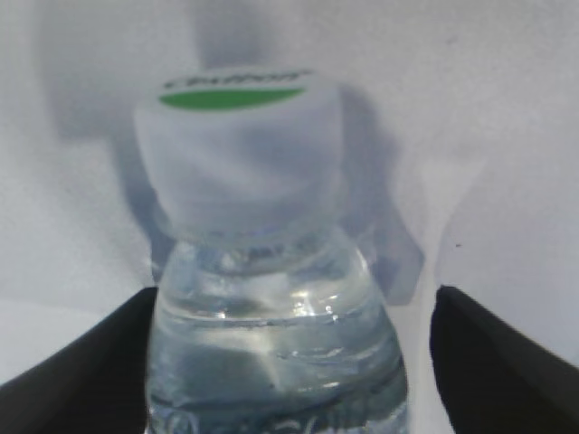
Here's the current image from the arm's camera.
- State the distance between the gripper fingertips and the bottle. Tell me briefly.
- 0.7 in from the fingertips.
